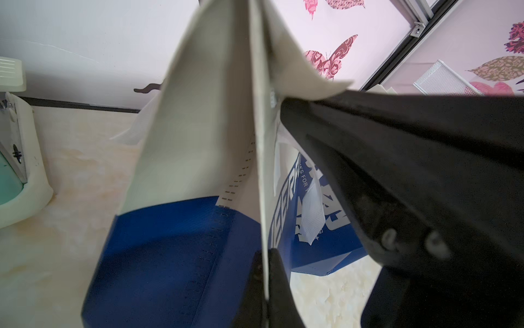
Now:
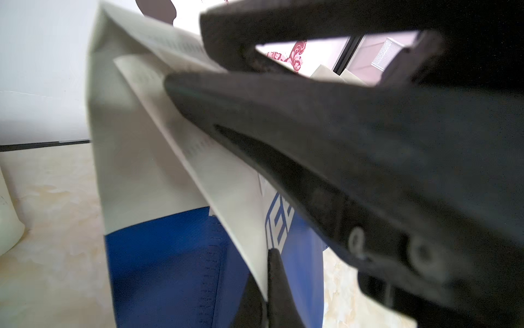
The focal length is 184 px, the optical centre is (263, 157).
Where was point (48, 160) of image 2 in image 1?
[78, 123]
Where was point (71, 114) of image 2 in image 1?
[106, 79]
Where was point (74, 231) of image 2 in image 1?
[97, 203]
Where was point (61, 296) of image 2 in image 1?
[80, 269]
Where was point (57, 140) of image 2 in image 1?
[88, 103]
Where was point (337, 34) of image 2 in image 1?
moved
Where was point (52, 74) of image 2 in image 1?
[95, 35]
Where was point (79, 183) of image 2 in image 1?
[106, 153]
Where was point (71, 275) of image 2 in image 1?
[91, 249]
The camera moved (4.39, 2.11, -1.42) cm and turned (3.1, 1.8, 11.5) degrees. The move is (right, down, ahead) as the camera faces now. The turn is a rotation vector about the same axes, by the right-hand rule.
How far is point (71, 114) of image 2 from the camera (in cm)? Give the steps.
Match in image 1: (106, 79)
Lens distortion: small
With the camera's turn undone = (106, 79) rotated by (-3.1, -1.8, -11.5) degrees = (87, 122)
Disparity in x = 87 − 71 = 16 px
Pixels from centre = 87 − 263 = -176 px
Depth = (focal length × move right − pixels from centre × move ahead) / disparity = (184 × 4.39 − (-176) × (-1.42)) / 16 = (807.76 − 249.92) / 16 = 557.84 / 16 = 34.9 cm
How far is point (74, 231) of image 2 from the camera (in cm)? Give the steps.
Match in image 1: (97, 203)
Lens distortion: small
With the camera's turn undone = (97, 203) rotated by (-3.1, -1.8, -11.5) degrees = (97, 250)
Disparity in x = 97 − 74 = 23 px
Pixels from centre = 97 − 263 = -166 px
Depth = (focal length × move right − pixels from centre × move ahead) / disparity = (184 × 4.39 − (-166) × (-1.42)) / 23 = (807.76 − 235.72) / 23 = 572.04 / 23 = 24.9 cm
